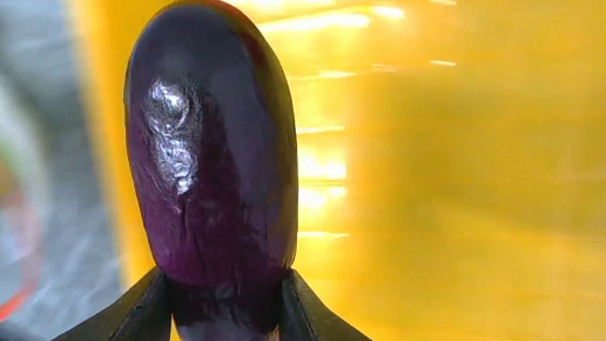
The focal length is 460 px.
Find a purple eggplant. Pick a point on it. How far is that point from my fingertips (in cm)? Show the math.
Where the fingertips would meet: at (225, 277), depth ≈ 14.9 cm
Purple eggplant: at (210, 121), depth ≈ 10.4 cm
Ahead = object depth - fingertip depth = 10.4 - 14.9 = -4.5 cm
Right of the fingertips ≈ -0.2 cm
Down from the fingertips ≈ -4.0 cm
Distance = √(ahead² + right² + down²) = √((-4.5)² + (-0.2)² + (-4.0)²) = 6.0 cm
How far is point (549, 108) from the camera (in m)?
0.19
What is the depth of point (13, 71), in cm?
31.5
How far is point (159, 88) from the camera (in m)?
0.10
